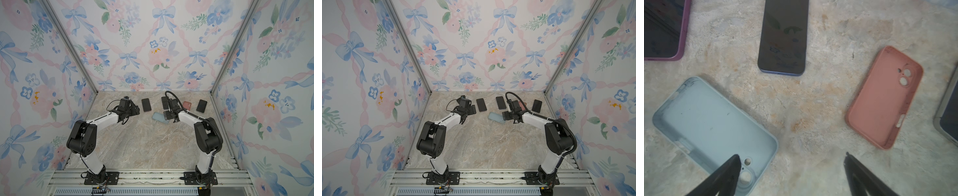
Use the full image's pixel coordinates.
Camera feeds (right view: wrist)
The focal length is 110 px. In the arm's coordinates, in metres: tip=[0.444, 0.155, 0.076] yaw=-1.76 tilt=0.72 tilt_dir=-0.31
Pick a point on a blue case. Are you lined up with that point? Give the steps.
Blue case: at (712, 122)
Where the gripper would land if lowered straight down: (787, 148)
Error right in the image ≈ -0.100 m
Error up in the image ≈ 0.034 m
Image right, in the arm's axes = (cos(yaw), sin(yaw)) = (cos(-1.76), sin(-1.76)) = (-0.188, -0.982)
Image up, in the arm's axes = (-sin(yaw), cos(yaw)) = (0.982, -0.188)
Move = error right * image right + error up * image up = -0.100 * (-0.188, -0.982) + 0.034 * (0.982, -0.188) = (0.052, 0.092) m
Target = tip + move = (0.444, 0.155) + (0.052, 0.092) = (0.496, 0.247) m
Length of the move = sqrt(0.052^2 + 0.092^2) = 0.106 m
Lined up (within 0.02 m)? 0.106 >= 0.02, so no
